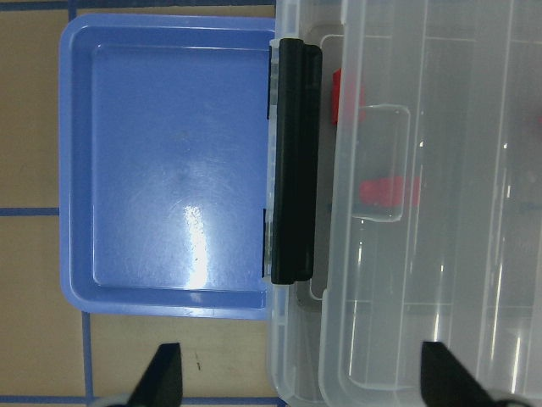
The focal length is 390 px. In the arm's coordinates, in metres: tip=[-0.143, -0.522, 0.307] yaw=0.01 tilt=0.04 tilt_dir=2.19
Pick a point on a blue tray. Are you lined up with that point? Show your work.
Blue tray: pixel (164, 92)
Spot straight below the gripper: (293, 269)
Offset right in the image ≈ -0.143 m
Offset up in the image ≈ 0.165 m
Image right, in the arm's axes = (cos(yaw), sin(yaw)) = (cos(0.01), sin(0.01)) = (1.000, 0.010)
Image up, in the arm's axes = (-sin(yaw), cos(yaw)) = (-0.010, 1.000)
Move = offset right * image right + offset up * image up = -0.143 * (1.000, 0.010) + 0.165 * (-0.010, 1.000) = (-0.145, 0.164) m
Target = tip + move = (-0.143, -0.522) + (-0.145, 0.164) = (-0.288, -0.358) m
Distance to move = sqrt((-0.145)^2 + 0.164^2) = 0.219 m
Lined up (within 0.02 m)? 0.219 >= 0.02, so no
